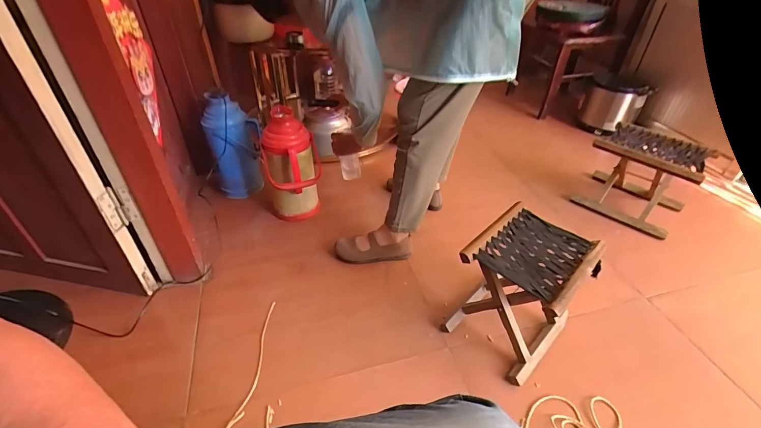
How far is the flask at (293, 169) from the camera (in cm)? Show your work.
Endpoints: (279, 104), (302, 219)
Actual span ≈ 38.1 cm
Span in pixels = √((302 - 279)² + (219 - 104)²) = 117 px
Focal length ≈ 370 px
Distance from the camera = focal length · actual span / span in pixels = 370 · 38.1 / 117 = 120.5 cm
